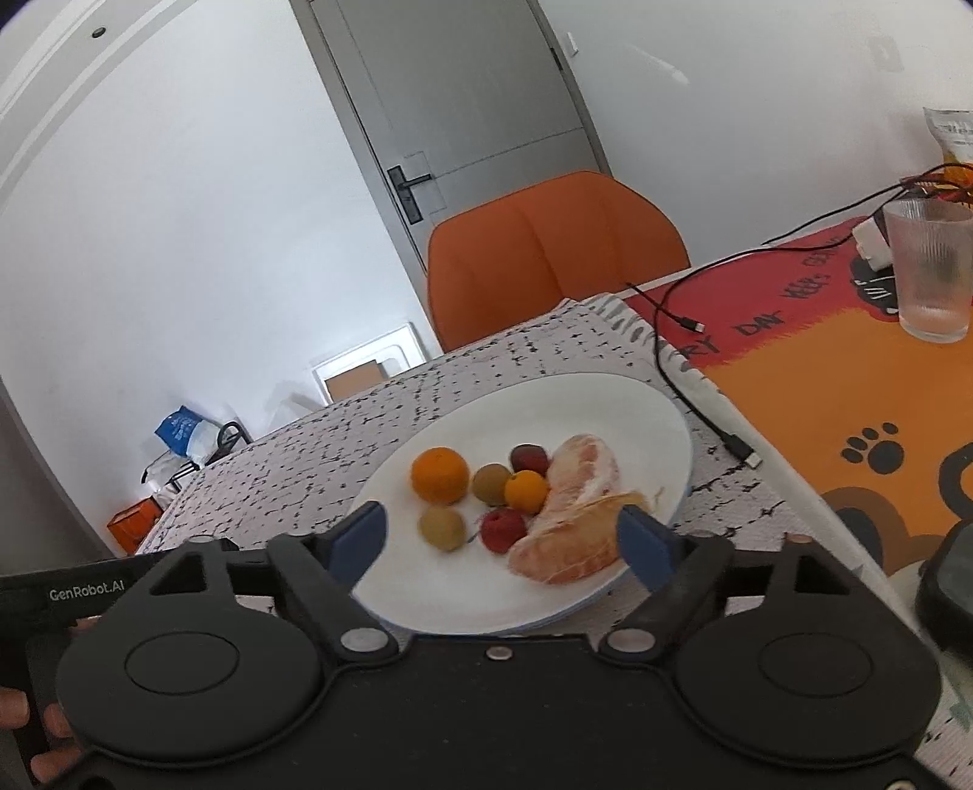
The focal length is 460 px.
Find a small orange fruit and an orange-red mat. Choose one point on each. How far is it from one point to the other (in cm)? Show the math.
Small orange fruit: pixel (526, 491), depth ~ 24.7 cm
Orange-red mat: pixel (852, 377), depth ~ 24.6 cm
Difference across the image ~ 24.0 cm
Depth difference = 24.7 - 24.6 = 0.1 cm
Distance = sqrt(difference across the image**2 + depth difference**2) = sqrt(24.0**2 + 0.1**2) = 24.0 cm
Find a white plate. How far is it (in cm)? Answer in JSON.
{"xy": [481, 596], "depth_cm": 21.5}
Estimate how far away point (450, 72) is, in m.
1.365
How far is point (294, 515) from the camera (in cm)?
35.6
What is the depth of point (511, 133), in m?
1.493
